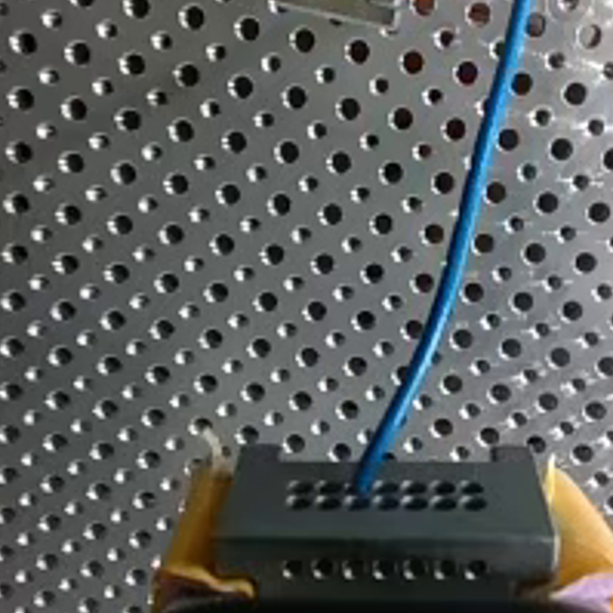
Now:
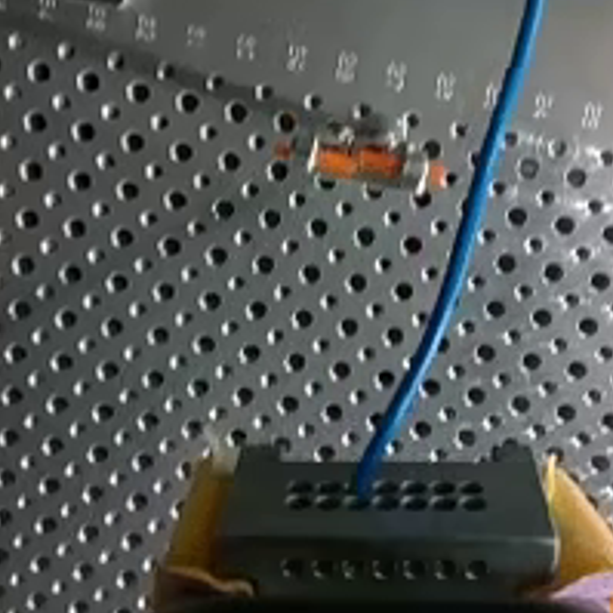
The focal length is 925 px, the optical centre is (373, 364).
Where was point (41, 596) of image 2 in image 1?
[10, 510]
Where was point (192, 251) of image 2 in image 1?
[154, 124]
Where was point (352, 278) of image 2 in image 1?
[335, 157]
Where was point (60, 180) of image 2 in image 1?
[2, 43]
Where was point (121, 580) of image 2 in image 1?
[94, 492]
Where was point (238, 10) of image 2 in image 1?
out of view
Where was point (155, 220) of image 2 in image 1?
[111, 89]
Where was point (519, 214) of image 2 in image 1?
[523, 81]
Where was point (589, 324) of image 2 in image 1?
[601, 209]
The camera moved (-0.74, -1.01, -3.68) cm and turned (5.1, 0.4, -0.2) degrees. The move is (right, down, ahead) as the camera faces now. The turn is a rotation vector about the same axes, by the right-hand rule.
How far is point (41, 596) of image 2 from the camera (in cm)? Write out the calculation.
In image 1: (10, 510)
Lens distortion: small
Corrected for the turn = (10, 510) rotated by (-5.1, -0.4, 0.2) degrees = (-5, 595)
Parallax in x = -5 - 41 = -46 px
Pixels from centre = -5 - 373 = -378 px
Depth = (focal length * move right - pixels from centre * move ahead) / parallax = (925 * (-0.74) - (-378) * (-3.68)) / (-46) = (-684.5 - 1391.04) / (-46) = -2075.54 / (-46) = 45.1 cm
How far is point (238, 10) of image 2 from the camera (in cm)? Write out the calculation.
In image 1: out of view, so can't triangulate
Depth ≈ 36.5 cm
